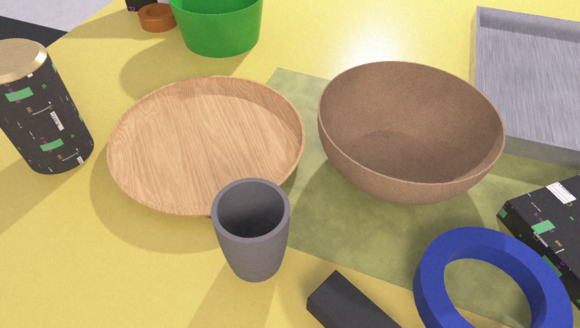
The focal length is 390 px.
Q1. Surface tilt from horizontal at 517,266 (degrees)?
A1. 90 deg.

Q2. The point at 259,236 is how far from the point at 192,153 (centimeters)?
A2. 12.9 cm.

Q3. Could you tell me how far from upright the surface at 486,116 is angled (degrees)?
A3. 6 deg.

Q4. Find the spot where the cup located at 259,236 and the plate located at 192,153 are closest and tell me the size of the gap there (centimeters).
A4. 2.0 cm.

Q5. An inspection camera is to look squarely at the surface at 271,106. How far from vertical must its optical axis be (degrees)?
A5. 22 deg.

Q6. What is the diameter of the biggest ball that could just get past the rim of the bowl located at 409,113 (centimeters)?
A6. 16.8 cm.

